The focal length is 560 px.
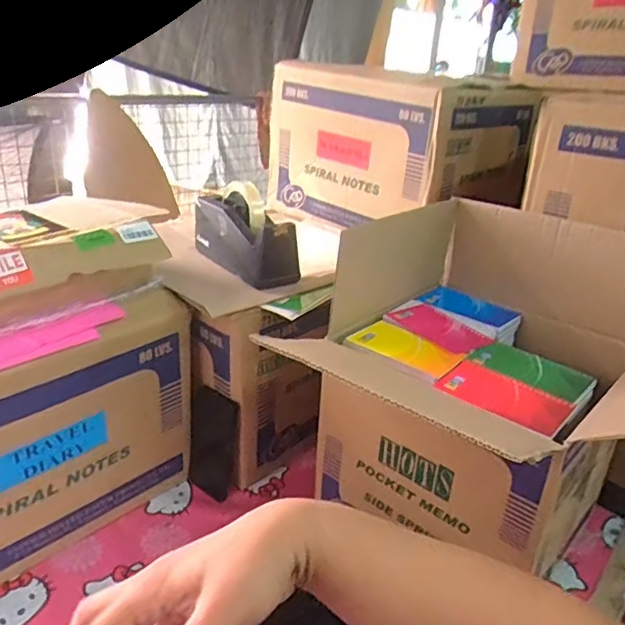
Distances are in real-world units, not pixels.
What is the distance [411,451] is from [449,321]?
0.20 m

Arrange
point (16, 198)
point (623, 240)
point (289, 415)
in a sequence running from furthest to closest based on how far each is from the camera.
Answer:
point (16, 198) > point (289, 415) > point (623, 240)

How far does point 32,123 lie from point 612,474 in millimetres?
1749

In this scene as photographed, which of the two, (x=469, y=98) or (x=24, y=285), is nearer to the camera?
(x=24, y=285)

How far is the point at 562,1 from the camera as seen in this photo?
1.01 meters

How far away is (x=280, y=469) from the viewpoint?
0.91 metres

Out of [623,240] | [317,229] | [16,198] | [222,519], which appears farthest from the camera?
[16,198]

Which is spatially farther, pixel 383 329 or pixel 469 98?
pixel 469 98

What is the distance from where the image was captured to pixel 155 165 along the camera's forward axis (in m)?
1.85

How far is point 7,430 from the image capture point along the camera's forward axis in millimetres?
620

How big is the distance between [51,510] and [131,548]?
12.0 centimetres

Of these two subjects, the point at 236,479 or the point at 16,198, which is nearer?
the point at 236,479

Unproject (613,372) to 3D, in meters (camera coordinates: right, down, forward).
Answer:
(0.405, 0.081, 0.757)

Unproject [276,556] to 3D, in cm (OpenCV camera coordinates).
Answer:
(-1.9, 13.3, 30.8)

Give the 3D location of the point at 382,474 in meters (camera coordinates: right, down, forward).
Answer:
(0.087, 0.203, 0.703)

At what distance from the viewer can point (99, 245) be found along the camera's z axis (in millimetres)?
667

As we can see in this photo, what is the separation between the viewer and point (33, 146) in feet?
5.66

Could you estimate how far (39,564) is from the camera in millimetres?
721

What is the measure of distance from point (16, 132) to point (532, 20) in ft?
4.66

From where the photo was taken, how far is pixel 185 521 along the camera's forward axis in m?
0.79

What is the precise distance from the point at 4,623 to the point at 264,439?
386 millimetres

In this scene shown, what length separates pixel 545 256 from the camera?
756 mm

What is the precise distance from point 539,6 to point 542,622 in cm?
109.5
